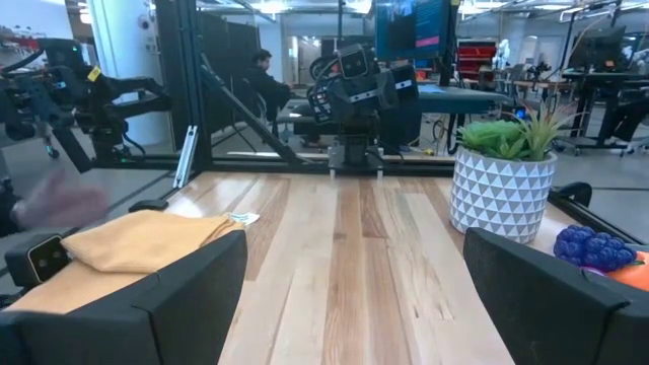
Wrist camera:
Query: Find the distance between the spot at <434, 54> and the camera. No need to be exact.
Result: 106 cm
Query: How far from the camera would you say the spot at <489, 252> is? No need to be exact.
Result: 9 cm
Query: Depth-wise, which is further back, the spot at <441, 197> or the spot at <624, 196>?
Result: The spot at <624, 196>
Query: Which one is deeper in the image, the spot at <236, 34> or the spot at <463, 22>?
Result: The spot at <463, 22>
Query: What's the depth of the spot at <283, 167> in this frame? No need to be exact.
Result: 77 cm
